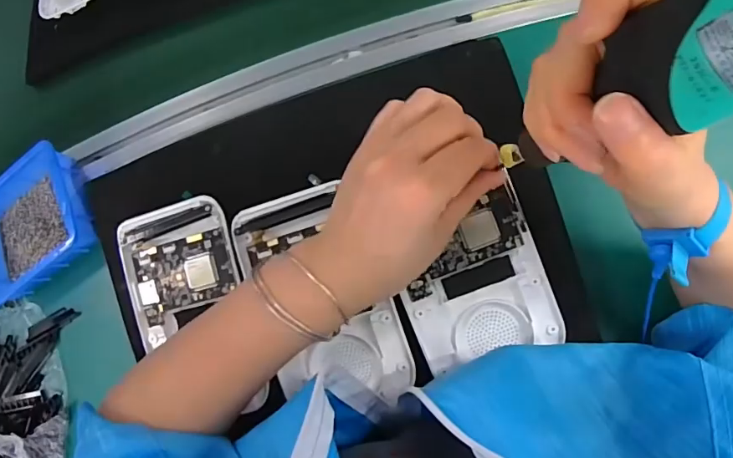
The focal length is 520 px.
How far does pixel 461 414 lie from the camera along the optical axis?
9.38 inches

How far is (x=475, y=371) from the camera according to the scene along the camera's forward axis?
0.274 m

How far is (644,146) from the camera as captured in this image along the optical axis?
147mm

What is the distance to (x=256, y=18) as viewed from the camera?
42.0 centimetres

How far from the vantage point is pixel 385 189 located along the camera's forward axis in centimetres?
26.1

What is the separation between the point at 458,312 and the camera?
1.142 ft

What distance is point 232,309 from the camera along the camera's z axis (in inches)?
11.37

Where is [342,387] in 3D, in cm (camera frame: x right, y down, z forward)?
(-1.7, 9.5, 29.9)

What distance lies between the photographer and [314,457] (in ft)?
0.701

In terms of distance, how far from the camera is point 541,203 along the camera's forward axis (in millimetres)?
340
